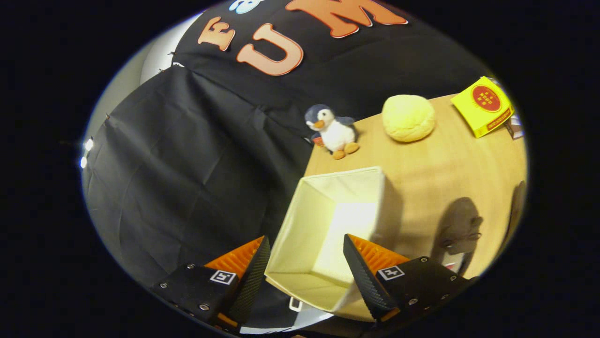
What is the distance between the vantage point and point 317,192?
0.37 meters

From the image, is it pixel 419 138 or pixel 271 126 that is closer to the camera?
pixel 419 138

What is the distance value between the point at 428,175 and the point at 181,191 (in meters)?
0.93

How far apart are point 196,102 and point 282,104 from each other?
0.54 m

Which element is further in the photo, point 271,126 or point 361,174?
point 271,126

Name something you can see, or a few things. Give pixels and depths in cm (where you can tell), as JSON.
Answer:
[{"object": "penguin", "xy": [333, 130], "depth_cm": 50.0}, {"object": "yellow ball", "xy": [408, 117], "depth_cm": 30.3}, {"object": "box", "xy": [323, 234], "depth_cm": 37.9}, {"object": "table", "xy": [446, 173]}, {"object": "yellow carton", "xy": [485, 105]}]

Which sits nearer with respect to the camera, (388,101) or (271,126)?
(388,101)

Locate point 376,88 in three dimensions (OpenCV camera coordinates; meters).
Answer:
(0.301, -0.415, 0.499)

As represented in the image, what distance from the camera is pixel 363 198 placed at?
1.133 feet

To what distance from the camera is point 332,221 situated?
40.0 cm

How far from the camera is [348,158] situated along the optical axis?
0.53 m

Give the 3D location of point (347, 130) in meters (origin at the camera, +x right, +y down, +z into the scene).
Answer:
(0.146, -0.177, 0.495)

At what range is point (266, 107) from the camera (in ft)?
2.73

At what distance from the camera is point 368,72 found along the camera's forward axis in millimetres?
434

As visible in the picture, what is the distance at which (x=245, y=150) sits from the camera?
2.803ft

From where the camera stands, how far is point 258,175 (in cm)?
86.0

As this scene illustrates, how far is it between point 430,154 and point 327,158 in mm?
394

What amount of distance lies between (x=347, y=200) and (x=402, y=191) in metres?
0.15
